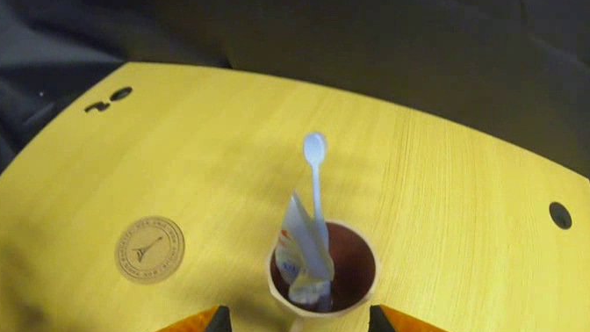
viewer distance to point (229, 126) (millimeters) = 414
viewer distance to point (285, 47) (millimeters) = 414
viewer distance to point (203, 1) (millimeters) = 352
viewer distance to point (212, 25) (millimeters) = 406
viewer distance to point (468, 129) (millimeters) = 407
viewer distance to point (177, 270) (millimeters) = 261
